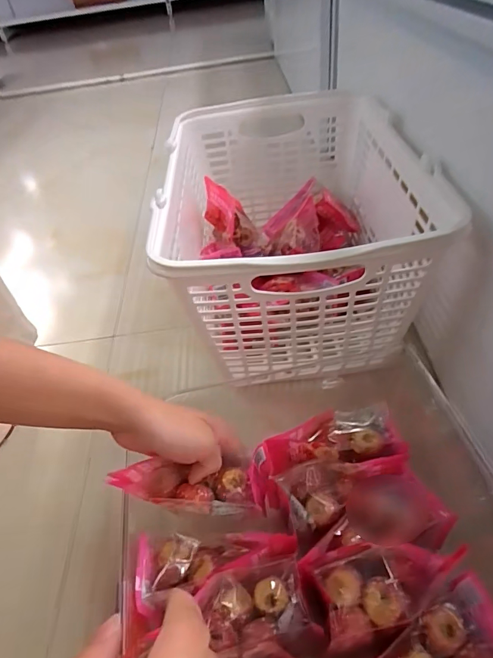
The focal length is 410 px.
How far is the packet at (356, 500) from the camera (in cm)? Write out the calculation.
Edges: (290, 521), (454, 515)
Actual size ≈ 14.6 cm
Size in the image = sqrt((454 - 290)^2 + (521 - 515)^2) = 164 px
Distance = focal length * actual size / size in the image = 410 * 14.6 / 164 = 36.5 cm
